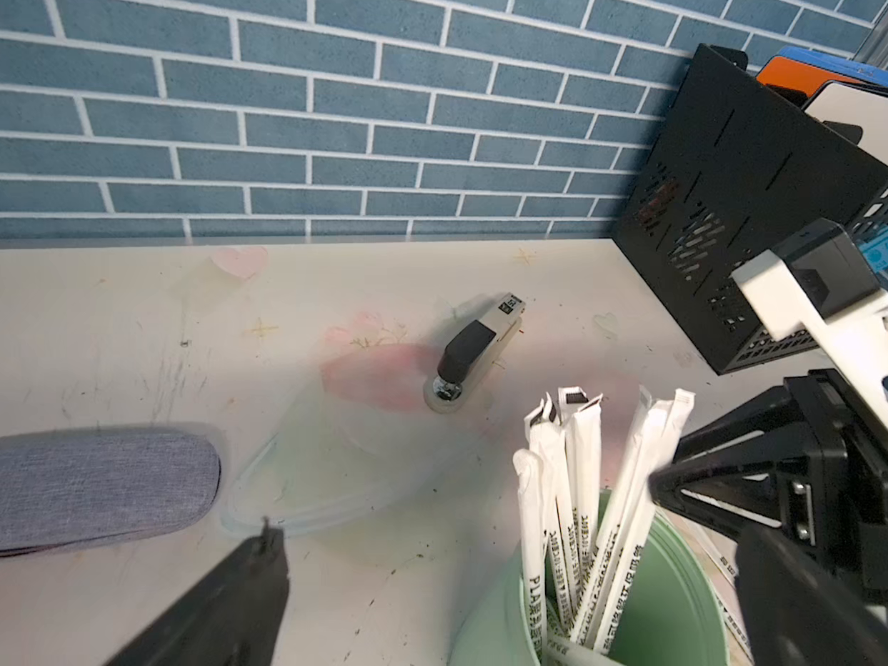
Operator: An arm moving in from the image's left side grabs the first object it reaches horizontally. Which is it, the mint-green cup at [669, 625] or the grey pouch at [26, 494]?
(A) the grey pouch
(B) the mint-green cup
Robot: A
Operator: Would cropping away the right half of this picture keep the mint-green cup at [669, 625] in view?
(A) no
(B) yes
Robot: A
